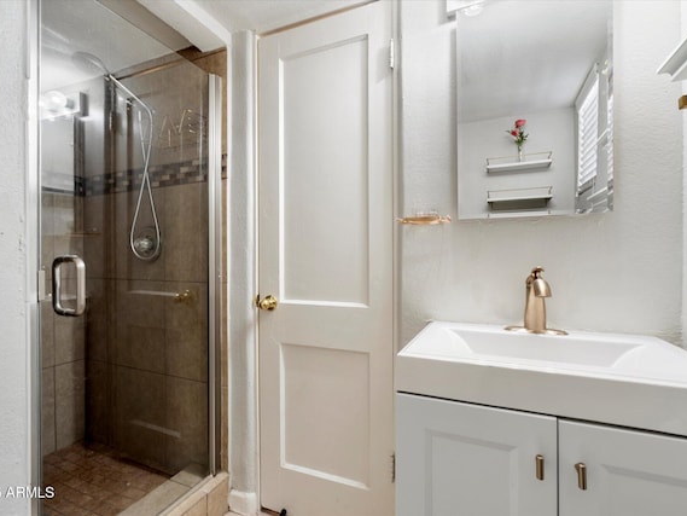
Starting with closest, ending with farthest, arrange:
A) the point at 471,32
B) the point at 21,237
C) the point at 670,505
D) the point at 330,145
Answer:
the point at 670,505 < the point at 21,237 < the point at 471,32 < the point at 330,145

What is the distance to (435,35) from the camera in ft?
3.86

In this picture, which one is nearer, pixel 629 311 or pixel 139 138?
pixel 629 311

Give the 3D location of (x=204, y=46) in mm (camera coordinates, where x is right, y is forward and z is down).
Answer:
(-612, 1526, -935)

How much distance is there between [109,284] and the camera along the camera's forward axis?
3.89ft

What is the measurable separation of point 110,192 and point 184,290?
454 mm

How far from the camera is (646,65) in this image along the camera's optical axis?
0.93 meters

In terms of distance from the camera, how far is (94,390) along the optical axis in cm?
118

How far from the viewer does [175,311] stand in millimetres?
1422

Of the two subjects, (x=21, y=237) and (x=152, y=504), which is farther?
(x=152, y=504)

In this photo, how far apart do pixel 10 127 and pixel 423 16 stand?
1.27m

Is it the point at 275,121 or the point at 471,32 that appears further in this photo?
the point at 275,121

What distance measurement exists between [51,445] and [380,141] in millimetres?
1404

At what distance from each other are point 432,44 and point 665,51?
662 millimetres

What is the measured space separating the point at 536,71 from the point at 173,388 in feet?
5.74

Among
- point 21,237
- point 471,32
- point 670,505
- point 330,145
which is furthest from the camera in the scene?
point 330,145

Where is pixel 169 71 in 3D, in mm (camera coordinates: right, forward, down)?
(-700, 1397, -751)

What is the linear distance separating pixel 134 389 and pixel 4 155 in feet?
2.80

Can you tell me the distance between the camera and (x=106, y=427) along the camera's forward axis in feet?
3.97

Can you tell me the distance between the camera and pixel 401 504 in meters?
0.75

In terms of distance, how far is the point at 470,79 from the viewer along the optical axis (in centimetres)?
112

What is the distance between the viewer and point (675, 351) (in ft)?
2.60

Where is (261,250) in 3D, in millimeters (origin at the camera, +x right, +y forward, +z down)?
(-359, 1511, -32)
